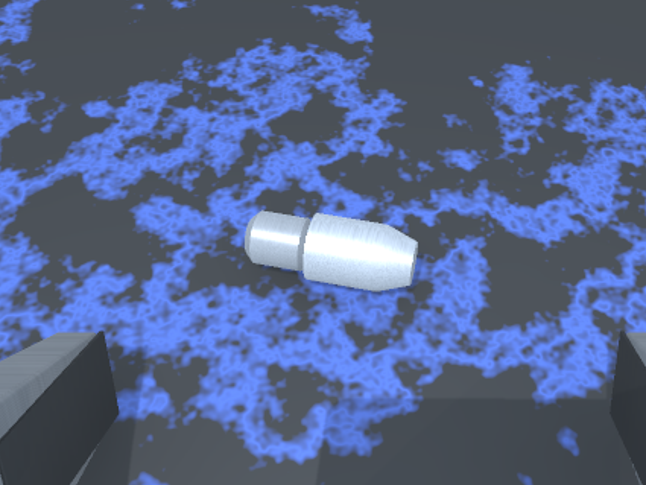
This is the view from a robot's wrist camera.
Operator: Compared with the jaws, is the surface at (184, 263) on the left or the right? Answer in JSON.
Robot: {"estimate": "left"}
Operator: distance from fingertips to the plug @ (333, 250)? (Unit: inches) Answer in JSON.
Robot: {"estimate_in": 1.1}
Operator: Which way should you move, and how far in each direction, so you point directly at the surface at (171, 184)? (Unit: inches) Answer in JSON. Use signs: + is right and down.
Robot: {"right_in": -2.0, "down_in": -0.9}
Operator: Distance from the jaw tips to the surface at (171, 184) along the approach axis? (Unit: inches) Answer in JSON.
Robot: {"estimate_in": 2.1}
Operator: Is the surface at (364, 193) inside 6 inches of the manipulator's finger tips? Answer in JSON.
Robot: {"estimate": true}
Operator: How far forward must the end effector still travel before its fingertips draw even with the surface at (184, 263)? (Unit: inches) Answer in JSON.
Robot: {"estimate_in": 1.3}
